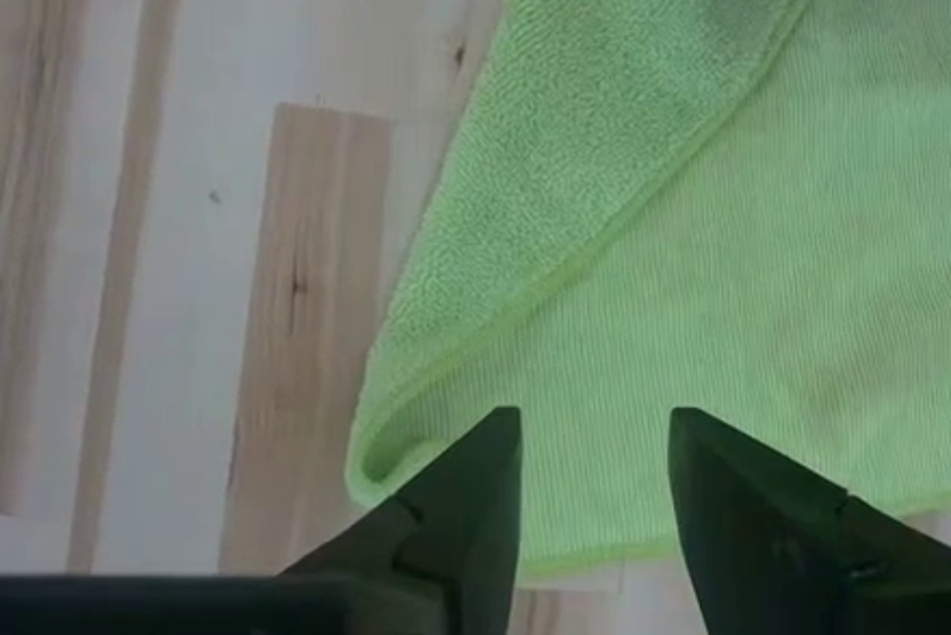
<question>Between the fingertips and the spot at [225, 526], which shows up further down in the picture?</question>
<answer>the spot at [225, 526]</answer>
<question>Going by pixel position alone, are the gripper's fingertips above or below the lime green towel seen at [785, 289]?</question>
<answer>below</answer>
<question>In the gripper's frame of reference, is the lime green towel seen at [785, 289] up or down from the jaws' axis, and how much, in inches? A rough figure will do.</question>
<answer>1 in down</answer>
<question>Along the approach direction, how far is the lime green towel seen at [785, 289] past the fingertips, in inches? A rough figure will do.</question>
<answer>6 in</answer>
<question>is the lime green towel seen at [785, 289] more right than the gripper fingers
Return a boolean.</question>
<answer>true</answer>
